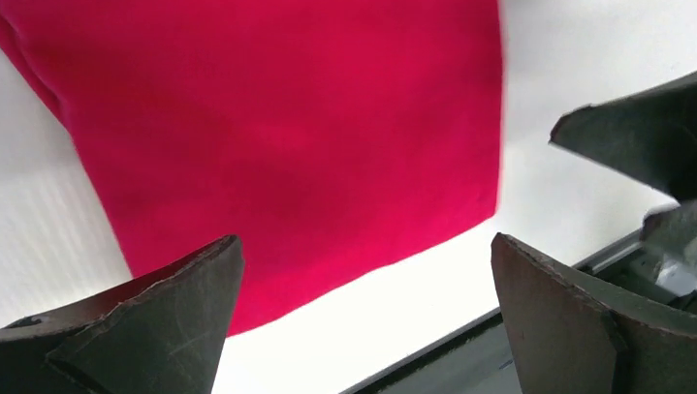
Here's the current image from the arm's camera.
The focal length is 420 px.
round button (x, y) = not found
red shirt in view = yep
